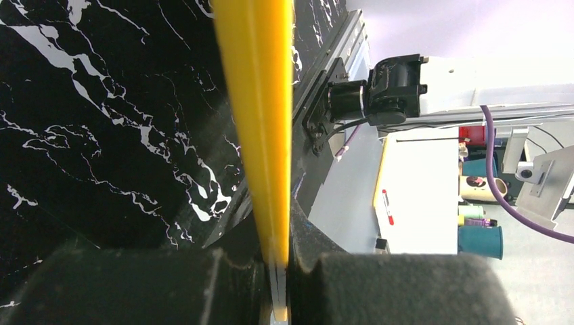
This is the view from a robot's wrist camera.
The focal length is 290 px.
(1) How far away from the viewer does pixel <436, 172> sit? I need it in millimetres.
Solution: 2928
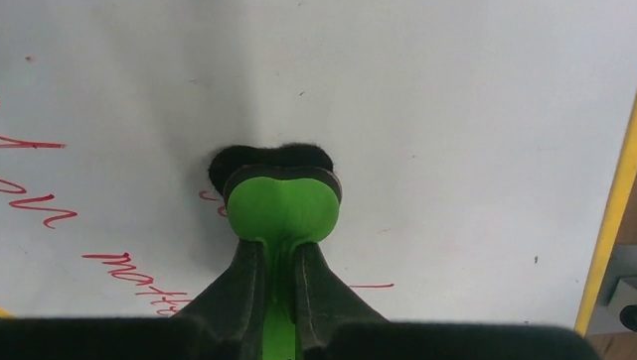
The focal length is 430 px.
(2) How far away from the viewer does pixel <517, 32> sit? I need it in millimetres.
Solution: 114
